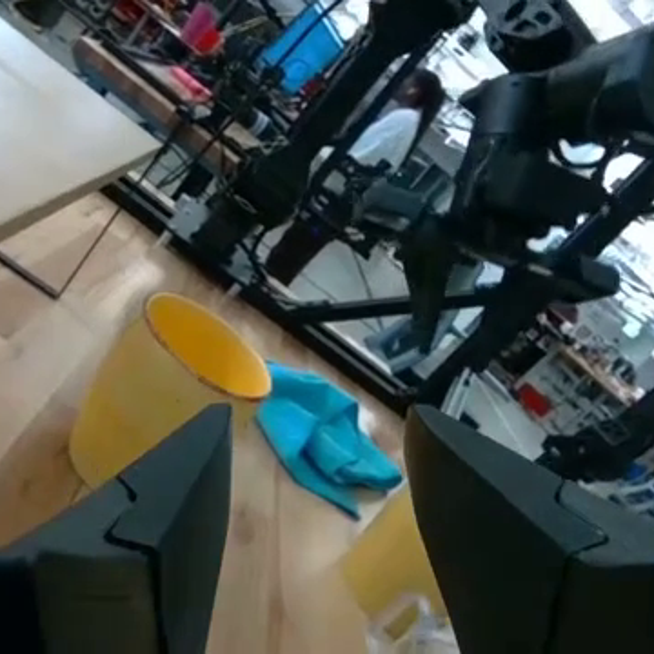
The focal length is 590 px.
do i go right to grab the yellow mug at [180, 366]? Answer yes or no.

No.

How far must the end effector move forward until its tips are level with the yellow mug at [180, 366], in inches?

6.9

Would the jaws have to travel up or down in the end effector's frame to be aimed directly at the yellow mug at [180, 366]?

down

